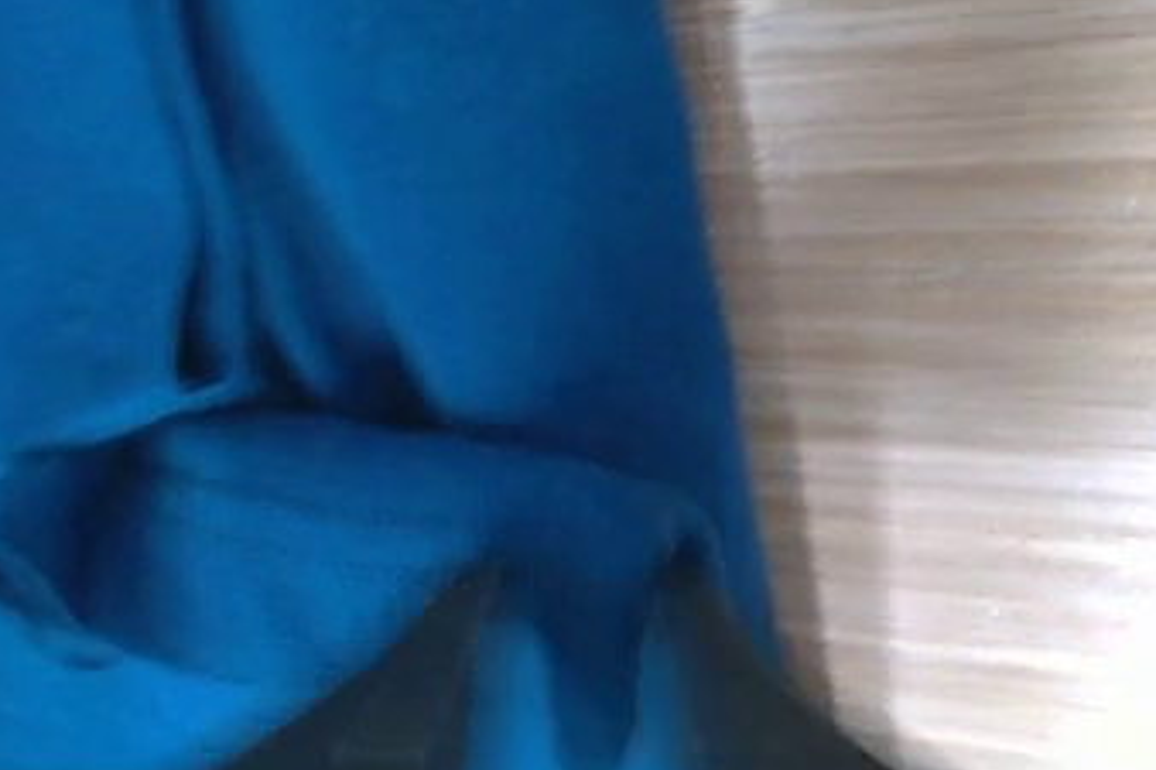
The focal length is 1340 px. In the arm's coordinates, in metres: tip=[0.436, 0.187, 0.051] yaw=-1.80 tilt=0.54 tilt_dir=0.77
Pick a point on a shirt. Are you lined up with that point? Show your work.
Shirt: at (285, 15)
Where the gripper would land: (568, 584)
Gap right in the picture ≈ -0.041 m
Gap up in the picture ≈ 0.055 m
Picture right, in the arm's axes = (cos(yaw), sin(yaw)) = (cos(-1.80), sin(-1.80)) = (-0.227, -0.974)
Picture up, in the arm's axes = (-sin(yaw), cos(yaw)) = (0.974, -0.227)
Move = gap right · picture right + gap up · picture up = -0.041 · (-0.227, -0.974) + 0.055 · (0.974, -0.227) = (0.063, 0.027) m
Target = tip + move = (0.436, 0.187) + (0.063, 0.027) = (0.499, 0.214) m
Length of the move = √(0.063² + 0.027²) = 0.069 m
Lined up (within 0.02 m)? 0.069 ≥ 0.02, so no
